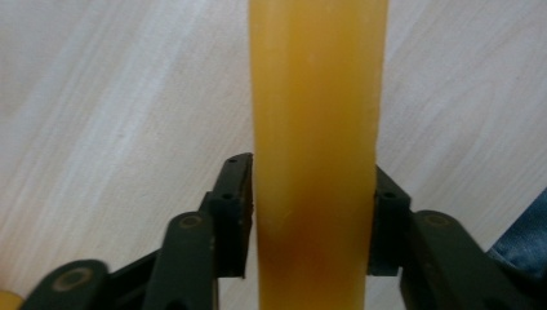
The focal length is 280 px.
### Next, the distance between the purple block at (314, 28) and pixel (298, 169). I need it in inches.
not in view

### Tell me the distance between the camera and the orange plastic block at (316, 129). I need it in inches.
2.5

